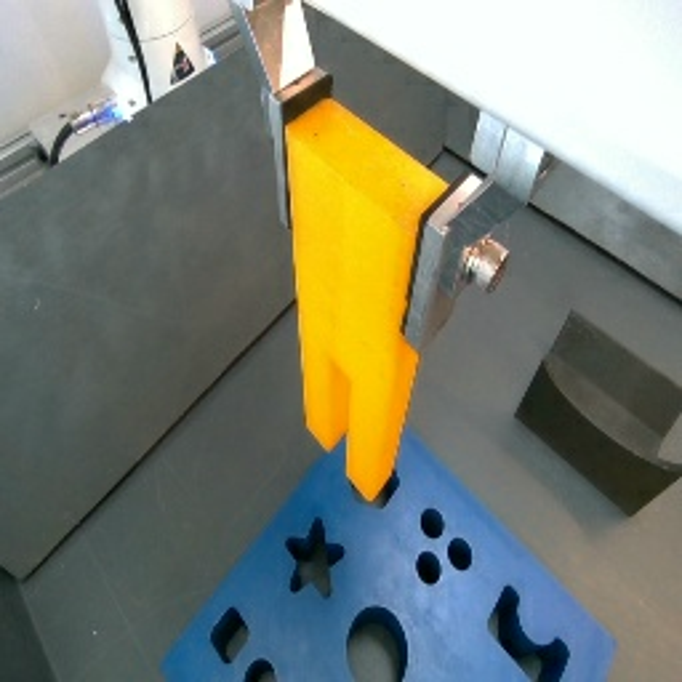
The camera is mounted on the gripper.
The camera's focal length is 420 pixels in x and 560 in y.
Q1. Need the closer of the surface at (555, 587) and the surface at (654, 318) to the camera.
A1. the surface at (555, 587)

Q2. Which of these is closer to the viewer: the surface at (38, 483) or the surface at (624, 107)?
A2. the surface at (624, 107)

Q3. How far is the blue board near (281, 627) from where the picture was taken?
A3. 11.7 in

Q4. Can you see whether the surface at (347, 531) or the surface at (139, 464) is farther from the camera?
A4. the surface at (139, 464)

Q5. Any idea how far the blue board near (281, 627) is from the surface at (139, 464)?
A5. 7.9 in

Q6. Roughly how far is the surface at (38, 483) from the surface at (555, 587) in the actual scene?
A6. 16.8 in

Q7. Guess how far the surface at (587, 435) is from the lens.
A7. 14.6 in

